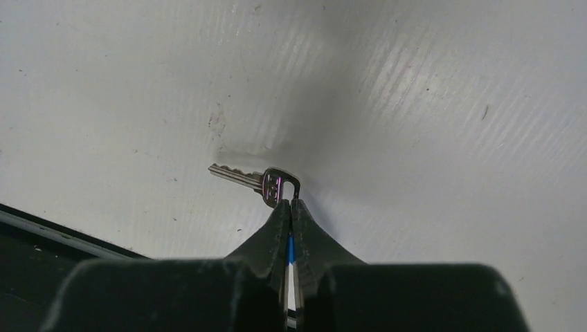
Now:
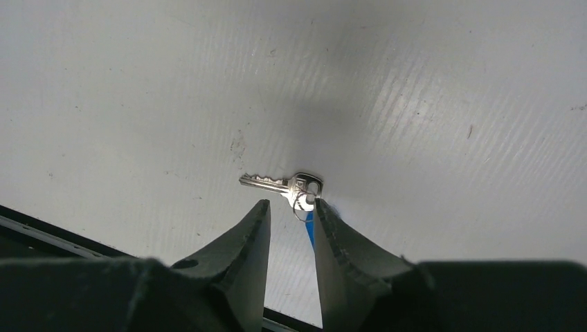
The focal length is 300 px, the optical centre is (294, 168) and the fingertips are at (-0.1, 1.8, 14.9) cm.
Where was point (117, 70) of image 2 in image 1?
[66, 26]
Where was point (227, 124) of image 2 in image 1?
[204, 97]
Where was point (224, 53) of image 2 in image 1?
[198, 9]
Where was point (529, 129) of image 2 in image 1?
[553, 111]
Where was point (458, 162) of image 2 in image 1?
[468, 147]
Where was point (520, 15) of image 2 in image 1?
out of view
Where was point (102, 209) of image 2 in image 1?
[64, 190]
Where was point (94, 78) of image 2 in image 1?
[38, 35]
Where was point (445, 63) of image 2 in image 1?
[464, 28]
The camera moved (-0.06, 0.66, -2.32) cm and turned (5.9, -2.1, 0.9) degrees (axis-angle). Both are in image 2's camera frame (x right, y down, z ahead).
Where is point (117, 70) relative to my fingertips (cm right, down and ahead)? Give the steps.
Same point in image 1: (66, 26)
Lens distortion: small
With the camera's turn undone = (66, 26) rotated by (-5.9, 2.1, -0.9) degrees = (90, 68)
Parallax in x = 90 − 117 = -27 px
Pixels from centre = 90 − 294 = -204 px
Depth = (focal length × move right − pixels from centre × move ahead) / parallax = (300 × (-0.06) − (-204) × (-2.32)) / (-27) = (-18 − 473.28) / (-27) = -491.28 / (-27) = 18.2 cm
Right of the camera ≈ -10.9 cm
Down from the camera ≈ -6.0 cm
From the fingertips = (right, down, depth) − fingertips = (-10.9, -6.0, 18.2) − (-0.1, 1.8, 14.9) = (-10.8, -7.8, 3.3) cm
Between the fingers? no
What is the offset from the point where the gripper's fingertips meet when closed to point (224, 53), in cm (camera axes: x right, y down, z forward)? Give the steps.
Same point in image 1: (198, 9)
Lens distortion: small
With the camera's turn undone = (198, 9) rotated by (-5.9, 2.1, -0.9) degrees = (212, 49)
Parallax in x = 212 − 224 = -12 px
Pixels from centre = 212 − 294 = -82 px
Depth = (focal length × move right − pixels from centre × move ahead) / parallax = (300 × (-0.06) − (-82) × (-2.32)) / (-12) = (-18 − 190.24) / (-12) = -208.24 / (-12) = 17.4 cm
Right of the camera = (x − centre x) × depth / focal length = (224 − 294) × 17.4 / 300 = -4.1 cm
Down from the camera = (y − centre y) × depth / focal length = (53 − 168) × 17.4 / 300 = -6.7 cm
From the fingertips = (right, down, depth) − fingertips = (-4.1, -6.7, 17.4) − (-0.1, 1.8, 14.9) = (-4.0, -8.5, 2.5) cm
Between the fingers? no
